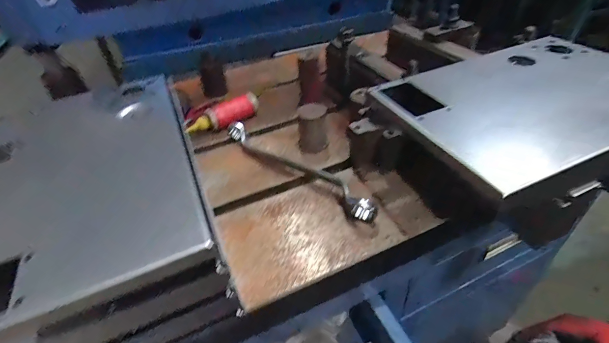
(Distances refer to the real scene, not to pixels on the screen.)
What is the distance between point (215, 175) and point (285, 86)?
0.314 metres

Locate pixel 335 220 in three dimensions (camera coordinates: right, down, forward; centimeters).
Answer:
(3.8, 6.1, 40.8)

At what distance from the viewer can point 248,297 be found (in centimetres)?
33.5

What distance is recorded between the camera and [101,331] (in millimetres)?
234

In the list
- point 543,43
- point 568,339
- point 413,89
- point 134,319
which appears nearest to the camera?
point 134,319

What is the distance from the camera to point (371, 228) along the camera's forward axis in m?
0.393

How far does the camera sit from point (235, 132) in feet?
1.823

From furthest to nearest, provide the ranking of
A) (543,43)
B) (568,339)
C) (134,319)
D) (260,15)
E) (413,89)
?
(260,15) > (543,43) > (413,89) > (568,339) > (134,319)

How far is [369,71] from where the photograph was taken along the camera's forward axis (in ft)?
1.797

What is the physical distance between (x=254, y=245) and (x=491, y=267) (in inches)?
17.26

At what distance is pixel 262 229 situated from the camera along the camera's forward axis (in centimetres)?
40.6

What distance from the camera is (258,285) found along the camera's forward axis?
0.347 m

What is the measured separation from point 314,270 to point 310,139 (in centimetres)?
22.5

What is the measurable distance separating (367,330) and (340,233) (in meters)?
0.225

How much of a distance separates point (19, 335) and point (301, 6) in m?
1.388

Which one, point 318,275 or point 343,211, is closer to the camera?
point 318,275

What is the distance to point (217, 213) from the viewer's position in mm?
448

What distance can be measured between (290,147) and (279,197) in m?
0.115

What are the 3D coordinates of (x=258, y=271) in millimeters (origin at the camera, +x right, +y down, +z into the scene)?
(-51, 111, 360)

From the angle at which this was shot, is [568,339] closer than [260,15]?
Yes

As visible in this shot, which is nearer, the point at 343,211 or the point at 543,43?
the point at 343,211

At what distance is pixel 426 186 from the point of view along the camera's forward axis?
0.498 meters

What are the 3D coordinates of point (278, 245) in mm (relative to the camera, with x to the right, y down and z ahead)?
(-30, 87, 386)
